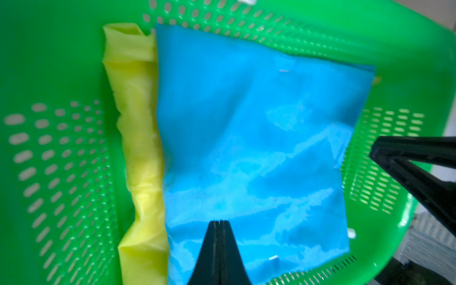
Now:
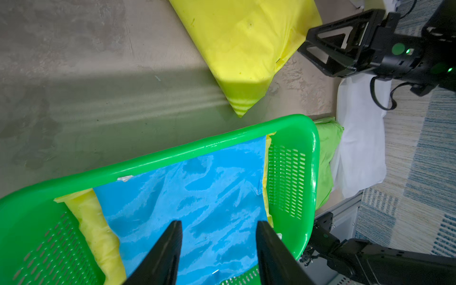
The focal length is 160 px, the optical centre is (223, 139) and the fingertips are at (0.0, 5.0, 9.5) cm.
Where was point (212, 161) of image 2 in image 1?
[309, 79]
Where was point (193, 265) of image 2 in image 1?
[253, 235]
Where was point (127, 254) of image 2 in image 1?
[172, 189]
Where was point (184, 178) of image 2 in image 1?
[271, 91]
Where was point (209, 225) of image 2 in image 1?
[280, 183]
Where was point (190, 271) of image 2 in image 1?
[247, 244]
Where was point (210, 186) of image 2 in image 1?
[291, 125]
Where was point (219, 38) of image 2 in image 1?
out of view
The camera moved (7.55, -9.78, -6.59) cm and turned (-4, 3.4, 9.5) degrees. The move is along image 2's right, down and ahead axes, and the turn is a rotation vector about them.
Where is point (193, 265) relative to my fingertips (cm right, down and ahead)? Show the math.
Same point in image 1: (253, 235)
Lens distortion: small
With the camera's turn undone = (253, 235) rotated by (4, -3.4, -9.5) degrees = (256, 214)
Disparity in x = 256 - 193 = 63 px
Pixels from centre = 256 - 223 = 33 px
Depth = (focal length · move right - pixels from centre · move ahead) / disparity = (160 · 7.55 - 33 · (-6.59)) / 63 = (1208 - (-217.47)) / 63 = 1425.47 / 63 = 22.6 cm
Right of the camera ≈ -4.3 cm
Down from the camera ≈ 16.8 cm
Offset = (right, down, depth) - fingertips = (-4.3, 16.8, 22.6) - (0.0, 5.0, 9.5) = (-4.3, 11.8, 13.1) cm
Between the fingers? no
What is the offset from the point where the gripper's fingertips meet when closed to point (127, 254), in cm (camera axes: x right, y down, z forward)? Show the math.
Same point in image 1: (172, 189)
Lens distortion: small
With the camera's turn undone = (172, 189) rotated by (4, -3.4, -9.5) degrees = (171, 186)
Disparity in y = 186 - 254 = -68 px
Pixels from centre = 186 - 139 = 47 px
Depth = (focal length · move down - pixels from centre · move ahead) / disparity = (160 · (-9.78) - 47 · (-6.59)) / (-68) = (-1564.8 - (-309.73)) / (-68) = -1255.07 / (-68) = 18.5 cm
Right of the camera ≈ -11.2 cm
Down from the camera ≈ 12.5 cm
Offset = (right, down, depth) - fingertips = (-11.2, 12.5, 18.5) - (0.0, 5.0, 9.5) = (-11.2, 7.5, 9.0) cm
Between the fingers? no
